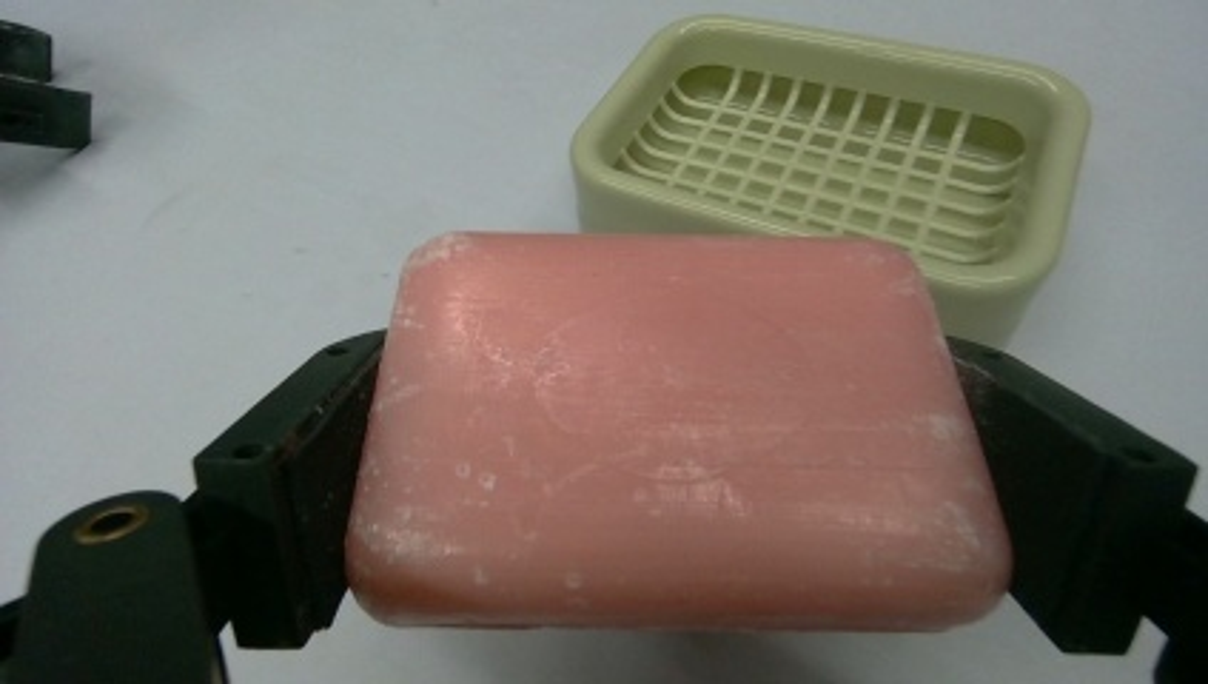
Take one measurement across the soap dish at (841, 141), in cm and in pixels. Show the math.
Real size ≈ 12.1 cm
Edges: (606, 95), (1068, 220)
Size in pixels = sqrt((1068 - 606)^2 + (220 - 95)^2) = 479 px
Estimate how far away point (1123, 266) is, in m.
0.165
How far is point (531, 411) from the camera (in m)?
0.071
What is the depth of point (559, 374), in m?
0.074
